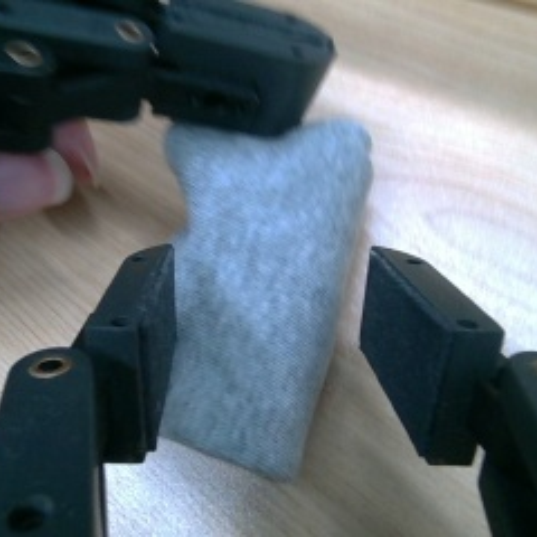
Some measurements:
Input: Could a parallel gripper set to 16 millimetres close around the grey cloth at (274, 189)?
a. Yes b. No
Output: b.
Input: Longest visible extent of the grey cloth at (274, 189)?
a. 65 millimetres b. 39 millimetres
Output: a.
